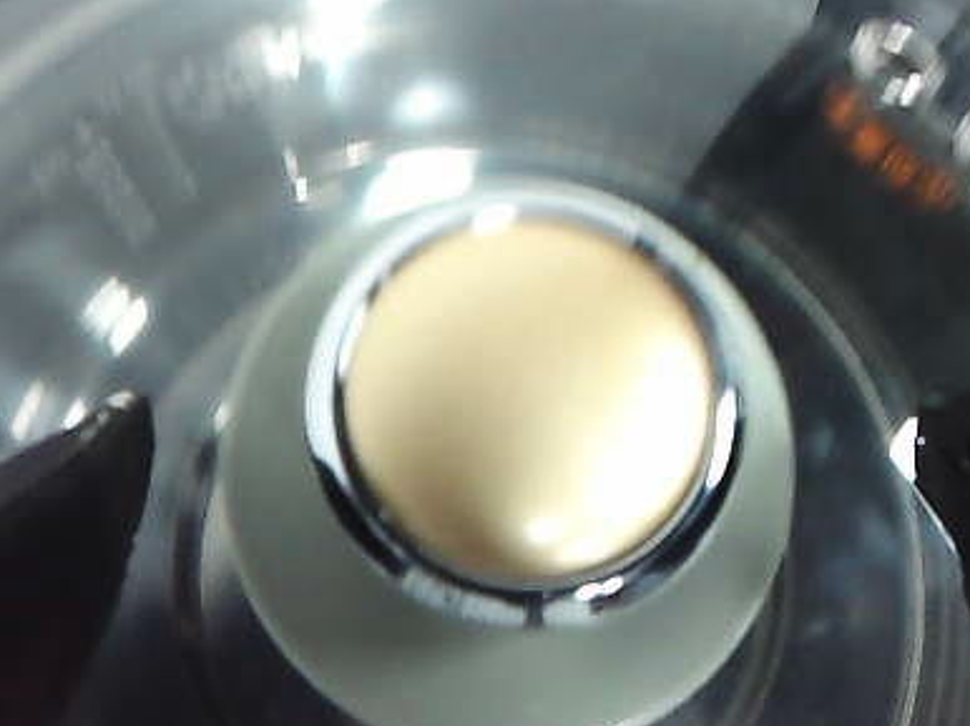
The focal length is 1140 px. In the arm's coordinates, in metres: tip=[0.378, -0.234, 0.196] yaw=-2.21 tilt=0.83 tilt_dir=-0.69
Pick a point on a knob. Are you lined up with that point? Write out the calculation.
Knob: pixel (531, 400)
Where the gripper would land if lowered vertically: (540, 427)
Error right in the picture ≈ -0.002 m
Error up in the picture ≈ -0.002 m
Picture right, in the arm's axes = (cos(yaw), sin(yaw)) = (cos(-2.21), sin(-2.21)) = (-0.597, -0.803)
Picture up, in the arm's axes = (-sin(yaw), cos(yaw)) = (0.803, -0.597)
Move = error right × picture right + error up × picture up = -0.002 × (-0.597, -0.803) + (-0.002) × (0.803, -0.597) = (0.000, 0.003) m
New position = tip + move = (0.378, -0.234) + (0.000, 0.003) = (0.378, -0.231) m
Distance to move = √(0.000² + 0.003²) = 0.003 m
Lined up (within 0.02 m)? 0.003 < 0.02, so yes
